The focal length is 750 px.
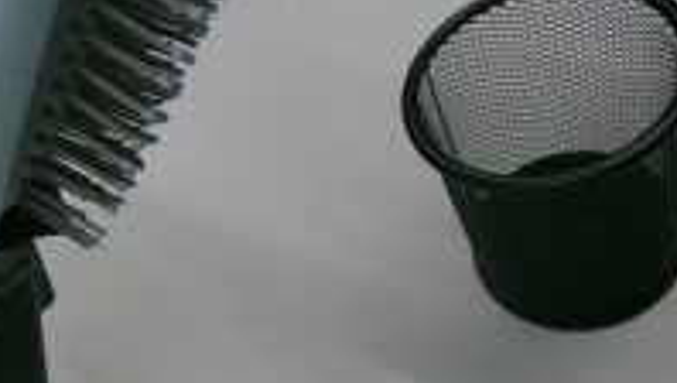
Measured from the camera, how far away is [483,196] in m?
0.23

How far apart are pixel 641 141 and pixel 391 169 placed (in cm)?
16.7

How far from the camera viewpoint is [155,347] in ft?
1.13

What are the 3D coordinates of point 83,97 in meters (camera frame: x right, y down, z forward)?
(-0.044, -0.016, 0.126)

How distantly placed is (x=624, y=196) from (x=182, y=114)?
0.29m

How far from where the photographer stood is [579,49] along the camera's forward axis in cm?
27.3

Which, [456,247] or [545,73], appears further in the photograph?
[456,247]

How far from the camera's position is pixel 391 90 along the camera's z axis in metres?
0.39

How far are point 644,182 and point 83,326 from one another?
10.74 inches

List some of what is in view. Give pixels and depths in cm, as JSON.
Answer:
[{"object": "brush bristles", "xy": [107, 29], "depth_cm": 12.3}, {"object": "cup", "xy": [562, 145], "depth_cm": 31.7}]

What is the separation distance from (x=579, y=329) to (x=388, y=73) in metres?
0.18

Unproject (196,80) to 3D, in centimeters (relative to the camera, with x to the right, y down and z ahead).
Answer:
(-8.7, -6.8, 45.6)

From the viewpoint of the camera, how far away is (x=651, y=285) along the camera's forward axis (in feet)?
0.89

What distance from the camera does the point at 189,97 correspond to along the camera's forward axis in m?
0.45

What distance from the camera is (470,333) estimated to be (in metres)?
0.30

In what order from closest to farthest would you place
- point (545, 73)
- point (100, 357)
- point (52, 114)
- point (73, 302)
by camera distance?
1. point (52, 114)
2. point (545, 73)
3. point (100, 357)
4. point (73, 302)

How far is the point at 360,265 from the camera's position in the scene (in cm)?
33.4

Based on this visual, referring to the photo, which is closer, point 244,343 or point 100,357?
point 244,343
